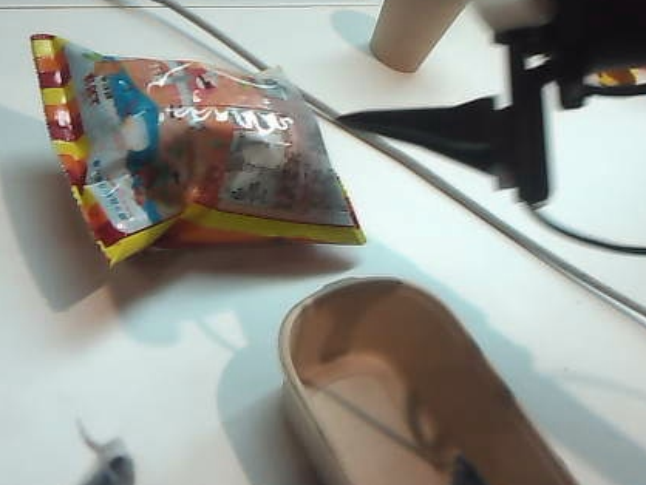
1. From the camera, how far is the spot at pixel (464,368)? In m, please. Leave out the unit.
0.375
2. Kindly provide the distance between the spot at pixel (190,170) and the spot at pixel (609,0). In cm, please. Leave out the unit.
21.8
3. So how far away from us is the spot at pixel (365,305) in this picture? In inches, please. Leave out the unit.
15.0
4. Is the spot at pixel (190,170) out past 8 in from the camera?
yes
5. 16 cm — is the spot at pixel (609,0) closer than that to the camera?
no
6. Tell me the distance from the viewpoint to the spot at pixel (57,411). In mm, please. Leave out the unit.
324
